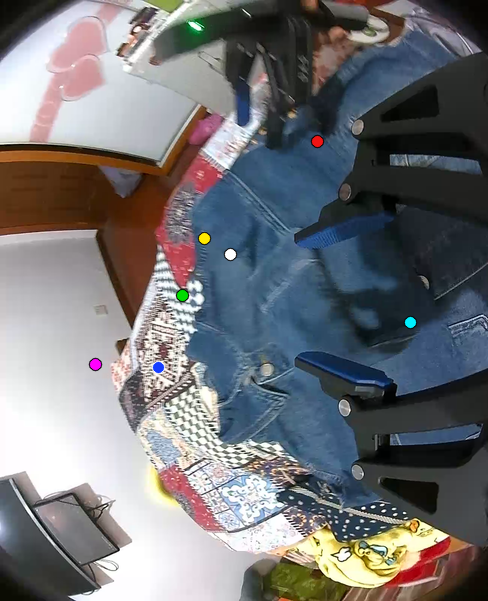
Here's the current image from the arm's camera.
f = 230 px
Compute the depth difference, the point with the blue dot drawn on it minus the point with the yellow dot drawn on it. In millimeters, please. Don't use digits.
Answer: One hundred eighty-five millimetres.
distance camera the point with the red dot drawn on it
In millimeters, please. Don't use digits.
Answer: One hundred ninety-three millimetres.
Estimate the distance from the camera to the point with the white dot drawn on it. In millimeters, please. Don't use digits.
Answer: Two hundred seventy-one millimetres.
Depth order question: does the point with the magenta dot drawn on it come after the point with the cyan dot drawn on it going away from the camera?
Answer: Yes.
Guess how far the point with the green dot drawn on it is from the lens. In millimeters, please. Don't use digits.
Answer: Four hundred four millimetres.
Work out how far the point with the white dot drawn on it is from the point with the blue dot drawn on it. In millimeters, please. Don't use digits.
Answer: Three hundred sixty-seven millimetres.
